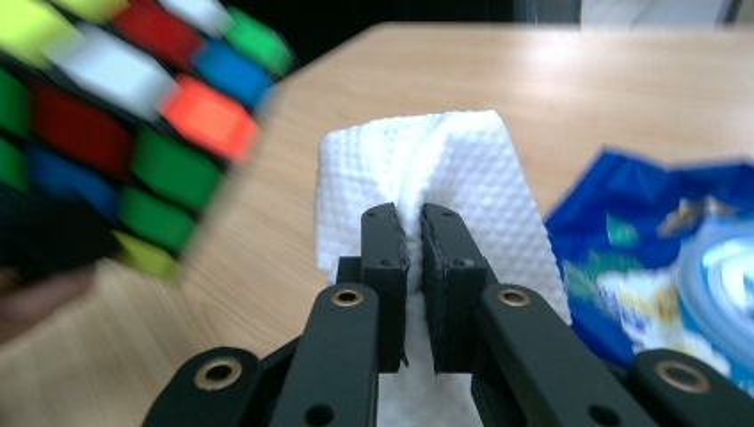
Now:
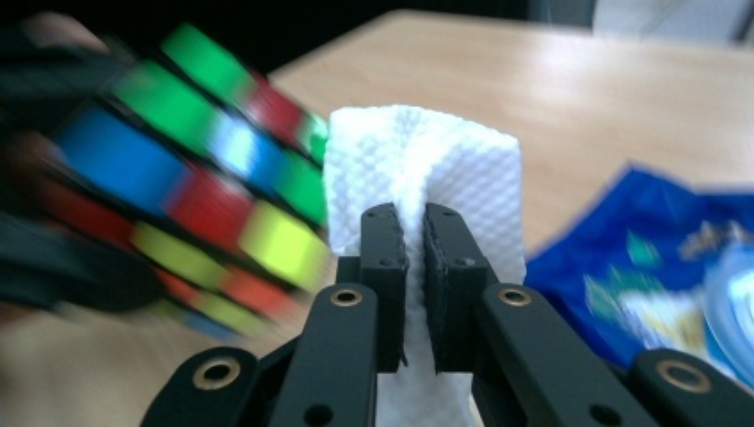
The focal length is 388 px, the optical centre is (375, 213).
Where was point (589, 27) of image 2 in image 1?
[577, 23]
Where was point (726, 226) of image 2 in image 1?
[703, 201]
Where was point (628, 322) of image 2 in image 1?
[605, 302]
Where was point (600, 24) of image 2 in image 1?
[586, 20]
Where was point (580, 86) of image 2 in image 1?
[559, 78]
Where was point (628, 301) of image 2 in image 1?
[606, 282]
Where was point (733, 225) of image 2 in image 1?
[709, 199]
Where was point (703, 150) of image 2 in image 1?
[681, 130]
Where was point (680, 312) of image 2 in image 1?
[656, 289]
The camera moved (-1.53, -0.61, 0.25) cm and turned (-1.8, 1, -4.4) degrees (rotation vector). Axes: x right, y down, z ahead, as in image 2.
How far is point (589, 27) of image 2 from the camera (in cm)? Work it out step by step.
Same point in image 1: (577, 23)
Lens distortion: small
Corrected for the turn = (577, 23) rotated by (1.8, -1, 4.4) degrees = (586, 26)
Shift in x = 586 - 589 = -3 px, too small to triangulate
Depth by eye ≈ 175.5 cm
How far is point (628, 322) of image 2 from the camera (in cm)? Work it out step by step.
Same point in image 1: (605, 302)
Lens distortion: small
Corrected for the turn = (605, 302) rotated by (1.8, -1, 4.4) degrees = (587, 305)
Shift in x = 587 - 628 = -41 px
Pixels from centre = 587 - 375 = 212 px
Depth = (focal length × move right - pixels from centre × move ahead) / shift = (388 × (-1.53) - 212 × 0.25) / (-41) = (-593.64 - 53) / (-41) = -646.64 / (-41) = 15.8 cm
